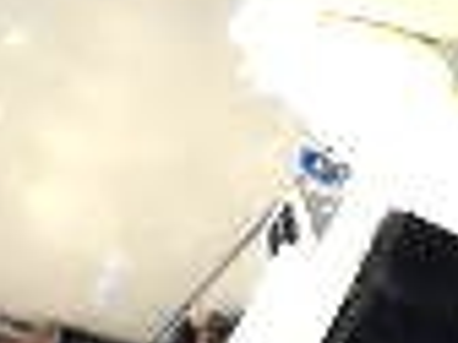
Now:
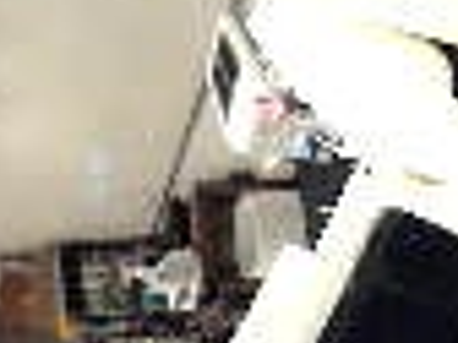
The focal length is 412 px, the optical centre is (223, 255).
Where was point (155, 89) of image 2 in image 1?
[208, 223]
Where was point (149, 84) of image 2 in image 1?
[206, 218]
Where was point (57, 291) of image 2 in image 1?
out of view
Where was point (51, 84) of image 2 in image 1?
[123, 190]
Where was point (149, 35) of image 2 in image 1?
[223, 180]
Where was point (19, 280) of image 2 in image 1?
out of view
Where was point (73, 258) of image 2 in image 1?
out of view
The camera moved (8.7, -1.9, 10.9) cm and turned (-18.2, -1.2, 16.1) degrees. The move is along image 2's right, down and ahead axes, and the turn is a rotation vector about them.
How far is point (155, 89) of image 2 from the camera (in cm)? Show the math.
Match in image 1: (208, 223)
Lens distortion: too large to triangulate
Estimated depth ≈ 109.0 cm
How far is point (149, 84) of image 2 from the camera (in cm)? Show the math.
Match in image 1: (206, 218)
Lens distortion: too large to triangulate
Estimated depth ≈ 106.2 cm
